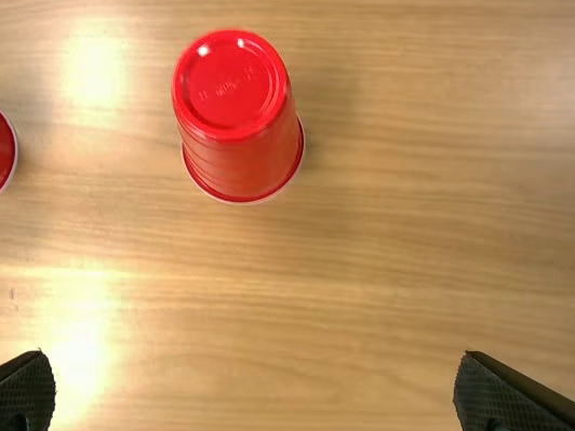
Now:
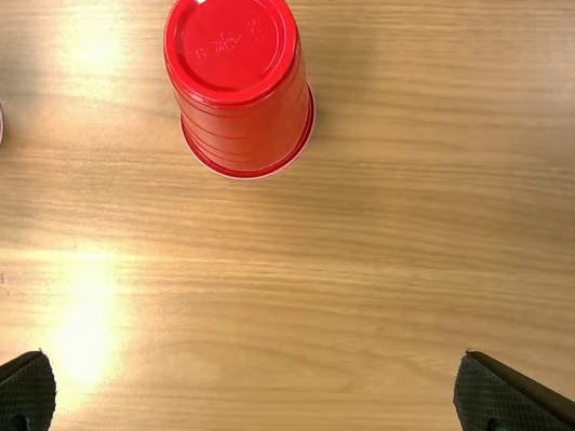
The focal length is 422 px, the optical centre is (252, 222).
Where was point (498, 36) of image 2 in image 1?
[469, 78]
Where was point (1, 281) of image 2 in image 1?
[11, 297]
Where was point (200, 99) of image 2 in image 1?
[202, 135]
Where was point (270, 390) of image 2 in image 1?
[262, 401]
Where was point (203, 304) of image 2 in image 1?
[200, 319]
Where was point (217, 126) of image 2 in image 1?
[216, 158]
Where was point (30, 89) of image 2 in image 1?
[44, 119]
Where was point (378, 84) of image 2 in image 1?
[362, 120]
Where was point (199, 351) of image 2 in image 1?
[196, 364]
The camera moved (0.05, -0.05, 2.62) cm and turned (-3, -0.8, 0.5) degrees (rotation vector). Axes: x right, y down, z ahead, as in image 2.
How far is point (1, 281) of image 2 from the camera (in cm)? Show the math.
In image 1: (11, 297)
Lens distortion: small
With the camera's turn undone = (11, 297) rotated by (3, 0.8, -0.5) degrees = (21, 276)
Shift in x = 21 − 1 = 20 px
Pixels from centre = 21 − 252 = -231 px
Depth = (focal length × move right − pixels from centre × move ahead) ÷ shift = (422 × 0.05 − (-231) × 2.62) ÷ 20 = (21.1 − (-605.22)) ÷ 20 = 626.32 ÷ 20 = 31.3 cm
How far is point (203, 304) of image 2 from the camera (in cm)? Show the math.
In image 1: (200, 319)
Lens distortion: small
With the camera's turn undone = (200, 319) rotated by (3, 0.8, -0.5) degrees = (207, 296)
Shift in y = 296 − 304 = -8 px, too small to triangulate
Depth ≈ 30.0 cm
